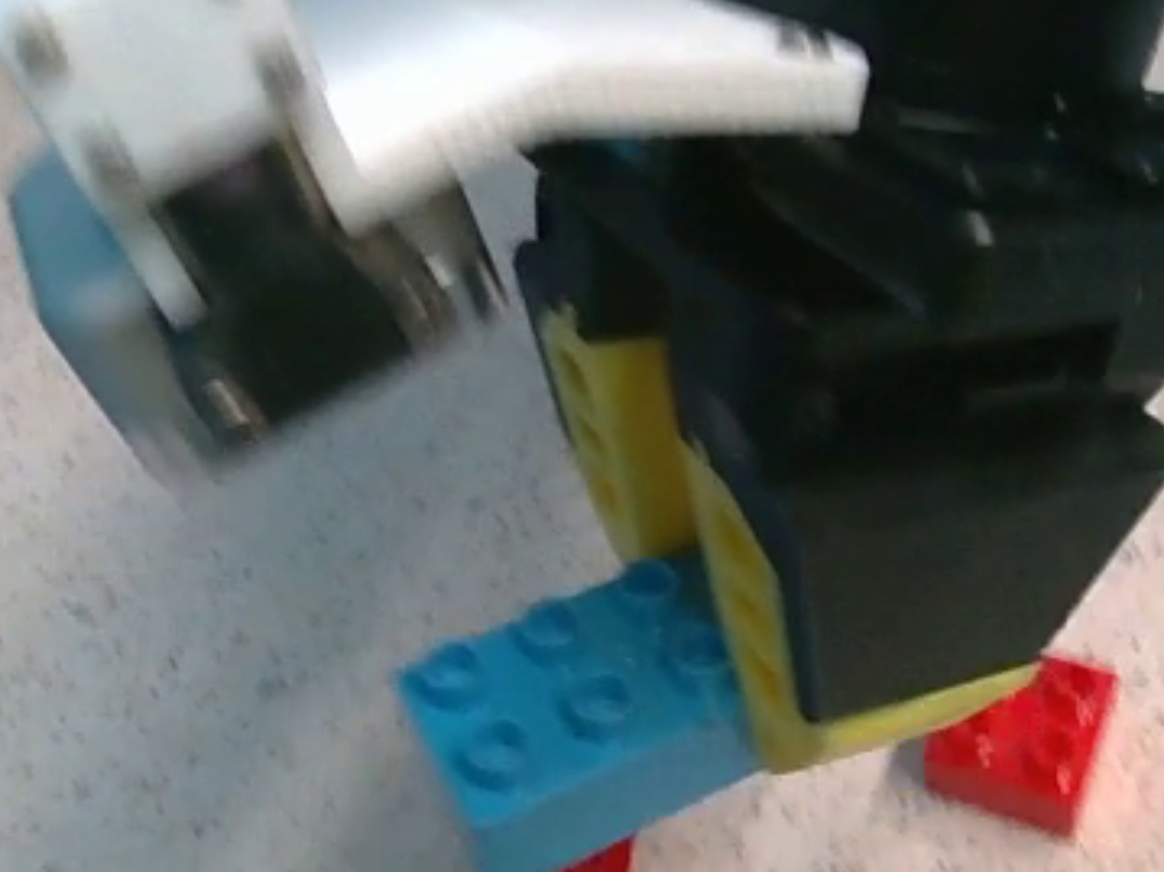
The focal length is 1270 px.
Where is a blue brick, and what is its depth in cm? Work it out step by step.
Location: (569, 721)
Edge pixels: (539, 602), (634, 833)
Apparent size = sqrt((634 - 539)^2 + (833 - 602)^2) = 250 px
Real size: about 3.6 cm
Distance from the camera = focal length * real size / apparent size = 1270 * 3.6 / 250 = 18.3 cm
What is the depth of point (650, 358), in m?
0.175
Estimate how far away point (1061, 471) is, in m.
0.137
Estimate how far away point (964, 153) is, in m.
0.120
